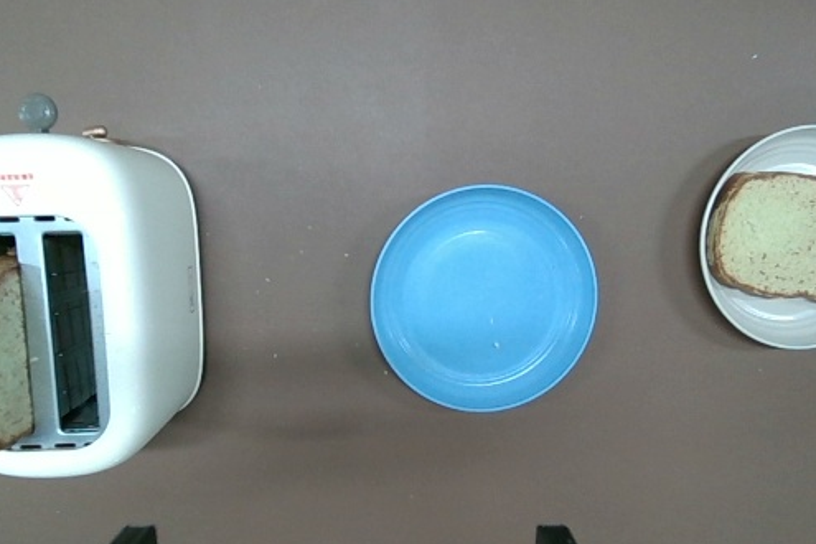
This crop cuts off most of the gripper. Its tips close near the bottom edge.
The white toaster seen at (157, 274) is positioned to the gripper's left.
Laterally, the blue plate seen at (483, 299) lies away from the gripper tips by 9.4 cm right.
The end-effector-frame vertical offset from the gripper line to the blue plate seen at (483, 299) comes out to 2.4 cm up.
From the hand camera's perspective, the white toaster seen at (157, 274) is offset from the gripper centerline by 5.3 cm up.
